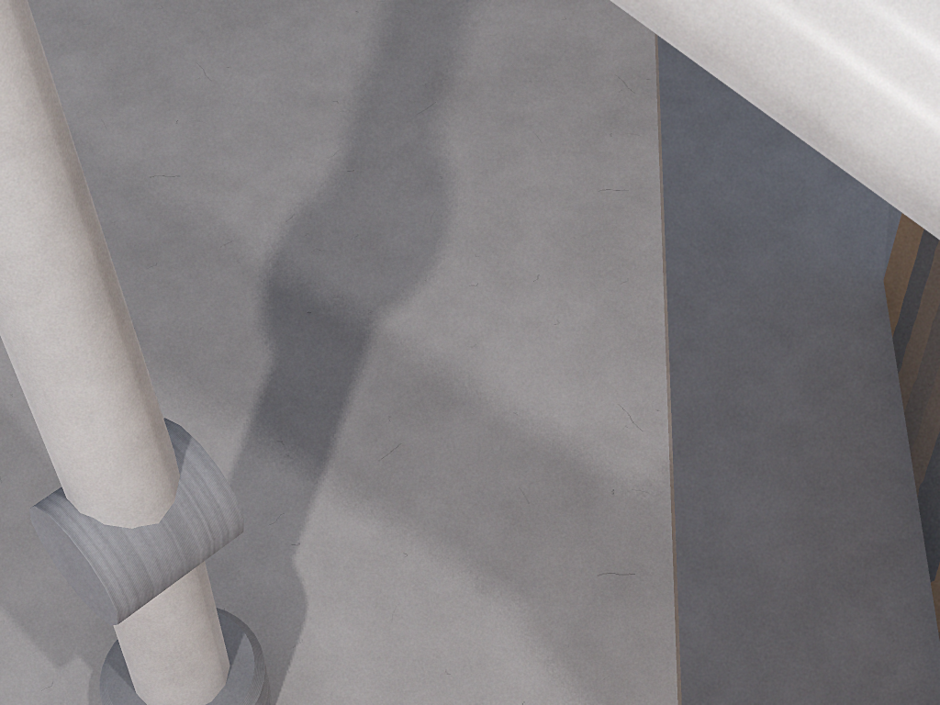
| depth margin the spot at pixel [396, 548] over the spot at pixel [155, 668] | 12.4 cm |
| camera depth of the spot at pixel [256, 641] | 70.2 cm |
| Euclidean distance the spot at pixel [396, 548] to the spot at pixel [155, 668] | 15.7 cm |
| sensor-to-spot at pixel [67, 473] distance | 55.8 cm |
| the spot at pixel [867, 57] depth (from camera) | 27.7 cm |
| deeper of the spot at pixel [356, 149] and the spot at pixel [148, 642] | the spot at pixel [356, 149] |
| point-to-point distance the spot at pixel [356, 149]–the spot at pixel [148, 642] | 40.4 cm |
